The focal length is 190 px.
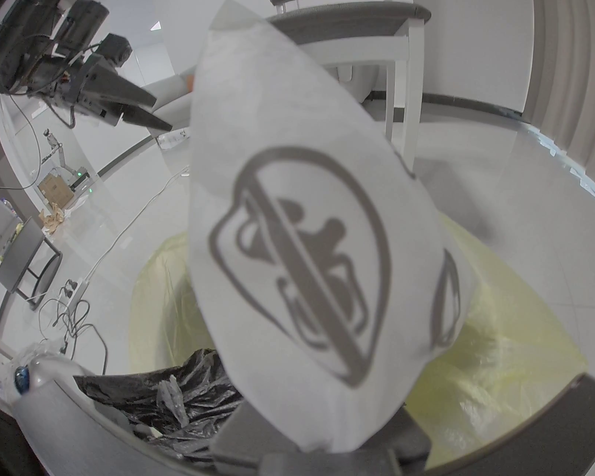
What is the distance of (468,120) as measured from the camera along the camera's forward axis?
86.6cm

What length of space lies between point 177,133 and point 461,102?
2863 mm

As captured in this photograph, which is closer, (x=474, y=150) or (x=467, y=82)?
(x=474, y=150)

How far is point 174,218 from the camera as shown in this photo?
0.69 meters

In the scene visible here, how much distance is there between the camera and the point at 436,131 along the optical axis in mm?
777

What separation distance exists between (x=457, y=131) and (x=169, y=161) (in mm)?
1948

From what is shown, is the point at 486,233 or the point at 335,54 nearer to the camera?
the point at 335,54

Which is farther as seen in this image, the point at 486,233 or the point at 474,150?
the point at 474,150

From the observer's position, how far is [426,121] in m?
0.90

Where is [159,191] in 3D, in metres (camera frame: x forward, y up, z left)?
(0.911, 0.243, 0.755)

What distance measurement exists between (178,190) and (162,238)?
335mm

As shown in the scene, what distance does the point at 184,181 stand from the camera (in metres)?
0.91

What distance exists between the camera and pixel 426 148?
2.187ft

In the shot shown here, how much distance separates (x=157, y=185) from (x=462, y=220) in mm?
1413

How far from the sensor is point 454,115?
3.074 feet

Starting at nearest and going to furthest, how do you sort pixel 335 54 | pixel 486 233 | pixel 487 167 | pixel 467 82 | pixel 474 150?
pixel 335 54
pixel 486 233
pixel 487 167
pixel 474 150
pixel 467 82

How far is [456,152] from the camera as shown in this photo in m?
0.61

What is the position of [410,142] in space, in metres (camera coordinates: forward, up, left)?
(0.303, 0.182, -0.213)

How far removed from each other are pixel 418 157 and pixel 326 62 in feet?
1.87

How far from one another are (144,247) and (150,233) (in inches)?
2.77

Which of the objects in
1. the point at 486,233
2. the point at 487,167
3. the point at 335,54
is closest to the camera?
the point at 335,54

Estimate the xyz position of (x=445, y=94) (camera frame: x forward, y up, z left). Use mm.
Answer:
(1076, 1209, -1215)

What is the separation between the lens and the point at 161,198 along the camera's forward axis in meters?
0.84
